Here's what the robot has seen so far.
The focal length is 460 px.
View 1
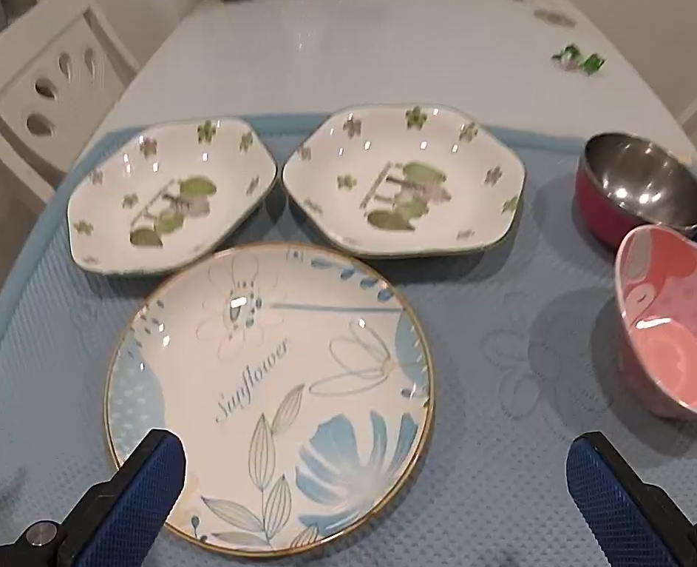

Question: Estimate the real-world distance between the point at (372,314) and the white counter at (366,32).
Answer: It's about 0.516 m.

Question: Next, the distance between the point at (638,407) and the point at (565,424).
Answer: Just about 0.060 m.

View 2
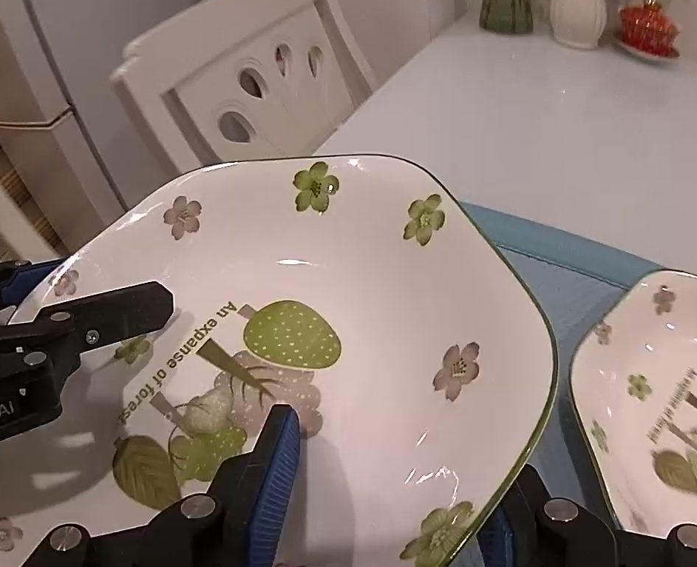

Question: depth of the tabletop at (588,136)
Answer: 0.418 m.

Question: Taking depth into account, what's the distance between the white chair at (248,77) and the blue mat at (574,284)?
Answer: Close to 0.406 m.

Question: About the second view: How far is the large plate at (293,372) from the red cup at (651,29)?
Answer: Somewhere around 0.724 m.

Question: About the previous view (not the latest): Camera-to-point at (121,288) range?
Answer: 0.332 m, roughly.

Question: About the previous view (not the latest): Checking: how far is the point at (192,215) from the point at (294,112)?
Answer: I get 0.186 m.

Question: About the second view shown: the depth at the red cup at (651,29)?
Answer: Its depth is about 0.498 m.

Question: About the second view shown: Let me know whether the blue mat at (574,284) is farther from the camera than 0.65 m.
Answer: no

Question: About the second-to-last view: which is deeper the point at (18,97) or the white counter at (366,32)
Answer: Looks like the white counter at (366,32).

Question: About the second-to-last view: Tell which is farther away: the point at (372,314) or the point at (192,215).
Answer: The more distant is the point at (192,215).

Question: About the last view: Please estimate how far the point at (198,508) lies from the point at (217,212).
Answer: Roughly 0.131 m in a straight line.

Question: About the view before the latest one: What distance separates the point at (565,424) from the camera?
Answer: It's 0.257 m away.

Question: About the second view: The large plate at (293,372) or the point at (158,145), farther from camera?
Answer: The point at (158,145) is further away.

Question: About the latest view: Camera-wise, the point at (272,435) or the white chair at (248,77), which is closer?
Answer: The point at (272,435) sits closer.

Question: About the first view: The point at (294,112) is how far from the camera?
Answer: About 0.478 m.

